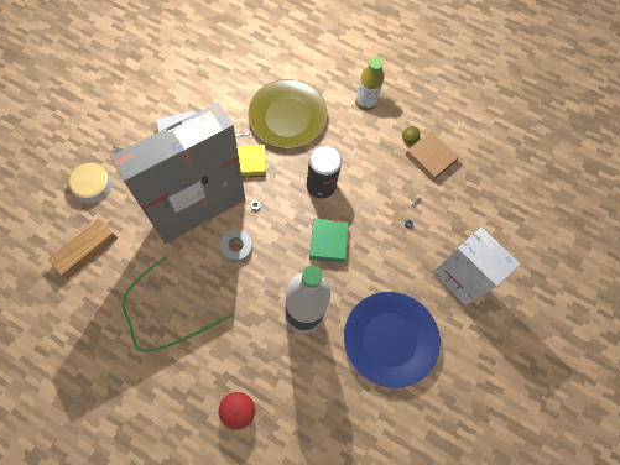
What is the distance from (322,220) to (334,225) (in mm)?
28

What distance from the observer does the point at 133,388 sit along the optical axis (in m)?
0.941

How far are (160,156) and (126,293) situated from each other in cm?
35.3

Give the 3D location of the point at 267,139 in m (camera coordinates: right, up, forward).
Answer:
(-0.096, 0.211, 1.132)

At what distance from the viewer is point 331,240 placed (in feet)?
3.429

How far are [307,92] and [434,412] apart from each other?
75.4 centimetres

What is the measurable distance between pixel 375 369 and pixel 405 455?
0.545 feet

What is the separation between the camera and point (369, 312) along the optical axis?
39.89 inches

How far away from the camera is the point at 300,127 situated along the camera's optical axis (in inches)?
45.83

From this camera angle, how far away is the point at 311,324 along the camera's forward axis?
910mm

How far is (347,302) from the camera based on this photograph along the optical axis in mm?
1028

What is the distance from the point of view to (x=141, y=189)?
2.699ft

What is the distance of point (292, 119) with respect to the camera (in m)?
1.171

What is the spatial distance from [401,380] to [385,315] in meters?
0.131

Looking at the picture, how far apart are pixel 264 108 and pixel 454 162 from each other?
453 millimetres

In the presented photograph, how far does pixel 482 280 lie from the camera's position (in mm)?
917

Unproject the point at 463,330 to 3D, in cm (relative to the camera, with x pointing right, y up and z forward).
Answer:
(31.0, -20.0, 102.1)

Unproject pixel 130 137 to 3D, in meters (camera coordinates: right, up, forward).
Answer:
(-0.414, 0.218, 1.136)
